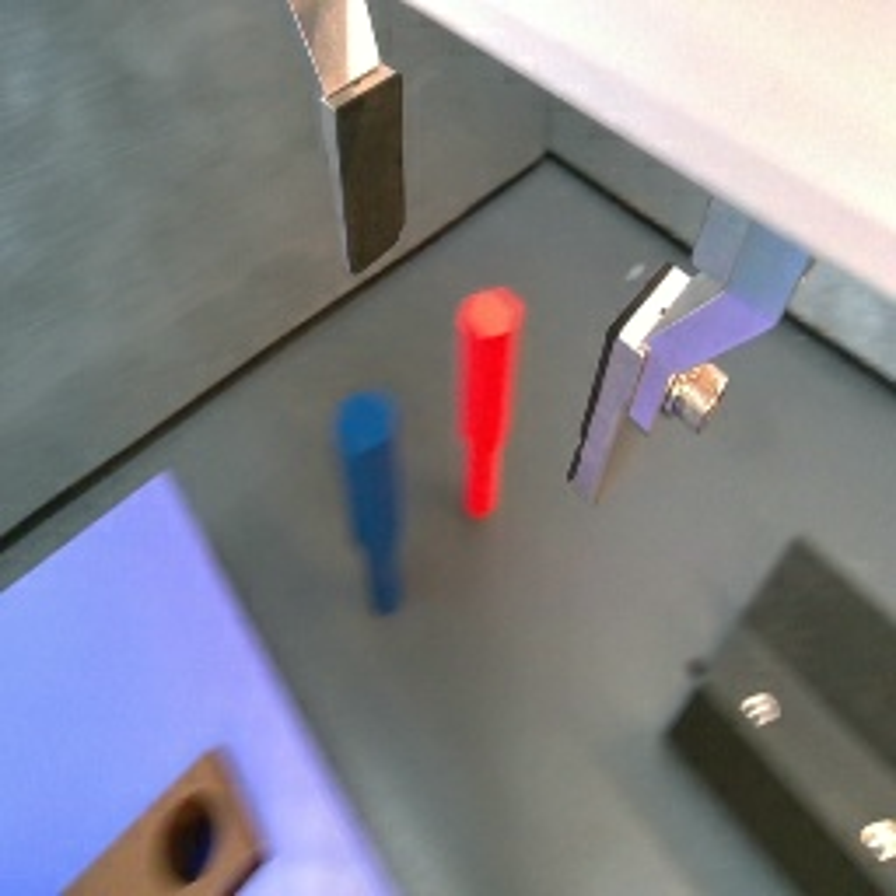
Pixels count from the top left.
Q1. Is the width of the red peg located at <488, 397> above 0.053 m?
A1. No

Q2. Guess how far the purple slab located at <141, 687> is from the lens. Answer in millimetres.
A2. About 197 mm from the camera.

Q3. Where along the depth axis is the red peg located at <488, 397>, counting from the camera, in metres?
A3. Maybe 0.234 m.

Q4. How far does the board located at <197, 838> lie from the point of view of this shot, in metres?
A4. It's 0.184 m away.

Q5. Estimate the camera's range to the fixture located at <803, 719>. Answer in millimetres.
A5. Estimated at 235 mm.

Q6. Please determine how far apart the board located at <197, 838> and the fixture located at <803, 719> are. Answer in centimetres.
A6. Just about 24.5 cm.

